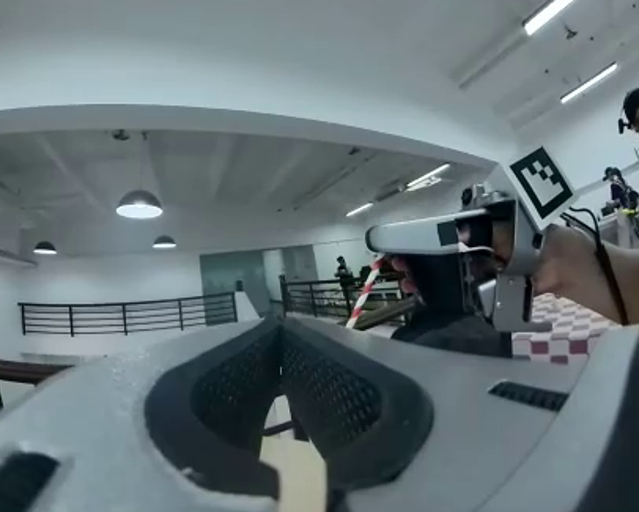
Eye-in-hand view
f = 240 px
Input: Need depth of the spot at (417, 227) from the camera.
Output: Roughly 20 centimetres
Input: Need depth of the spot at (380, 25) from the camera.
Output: Roughly 206 centimetres
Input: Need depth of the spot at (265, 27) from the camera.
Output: Roughly 125 centimetres
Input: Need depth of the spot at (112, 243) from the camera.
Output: Roughly 491 centimetres
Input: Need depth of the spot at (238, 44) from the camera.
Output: Roughly 112 centimetres
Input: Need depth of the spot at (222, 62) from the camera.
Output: Roughly 105 centimetres
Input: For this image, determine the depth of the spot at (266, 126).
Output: Roughly 125 centimetres
